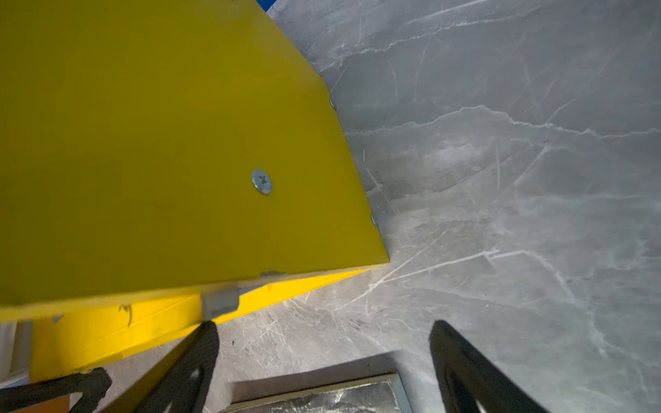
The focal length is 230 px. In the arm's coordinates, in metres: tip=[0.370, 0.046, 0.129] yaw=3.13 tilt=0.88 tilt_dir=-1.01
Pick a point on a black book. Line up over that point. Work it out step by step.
Black book: pixel (322, 396)
Spot straight below the gripper: (398, 295)
Error right in the picture ≈ -0.064 m
Error up in the picture ≈ -0.077 m
Picture right, in the arm's axes = (cos(yaw), sin(yaw)) = (cos(3.13), sin(3.13)) = (-1.000, 0.012)
Picture up, in the arm's axes = (-sin(yaw), cos(yaw)) = (-0.012, -1.000)
Move = error right × picture right + error up × picture up = -0.064 × (-1.000, 0.012) + (-0.077) × (-0.012, -1.000) = (0.065, 0.076) m
Target = tip + move = (0.370, 0.046) + (0.065, 0.076) = (0.435, 0.122) m
Length of the move = √(0.065² + 0.076²) = 0.100 m
Lined up before moving (within 0.02 m)? 0.100 ≥ 0.02, so no
